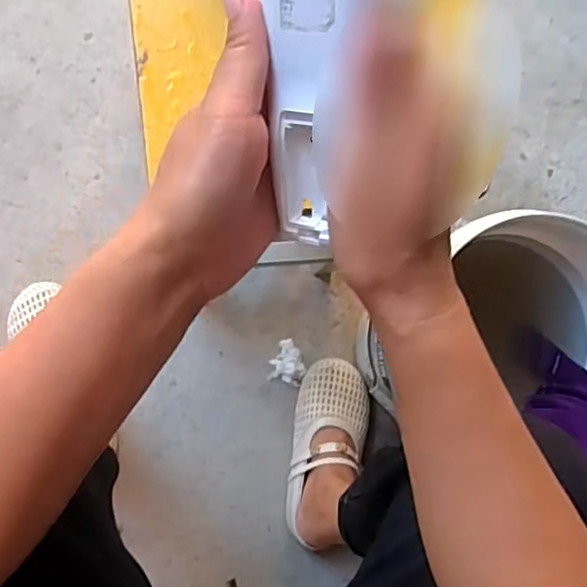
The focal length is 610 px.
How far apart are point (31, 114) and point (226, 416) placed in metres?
0.482

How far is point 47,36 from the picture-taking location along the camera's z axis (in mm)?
860

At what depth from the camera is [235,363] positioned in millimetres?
836

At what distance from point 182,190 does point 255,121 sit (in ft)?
0.137

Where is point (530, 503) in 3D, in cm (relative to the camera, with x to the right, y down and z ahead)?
(11.8, 10.8, 30.5)

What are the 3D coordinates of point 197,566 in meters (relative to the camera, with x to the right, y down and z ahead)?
(-0.135, 0.384, 0.797)

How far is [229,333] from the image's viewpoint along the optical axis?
841 millimetres

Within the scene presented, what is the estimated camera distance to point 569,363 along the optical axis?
72.7 centimetres

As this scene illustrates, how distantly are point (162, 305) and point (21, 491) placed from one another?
0.111 m

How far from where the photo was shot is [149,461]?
79.8 centimetres

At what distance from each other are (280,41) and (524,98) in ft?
2.422

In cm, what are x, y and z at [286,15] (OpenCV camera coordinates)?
(-0.5, -10.8, 26.8)

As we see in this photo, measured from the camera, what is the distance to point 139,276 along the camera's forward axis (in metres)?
0.268

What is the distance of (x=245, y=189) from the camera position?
0.901 feet

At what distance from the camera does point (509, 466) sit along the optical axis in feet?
0.980

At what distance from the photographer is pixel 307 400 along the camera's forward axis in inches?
32.47

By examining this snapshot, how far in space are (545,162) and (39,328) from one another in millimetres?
837

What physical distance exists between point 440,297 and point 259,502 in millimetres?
624
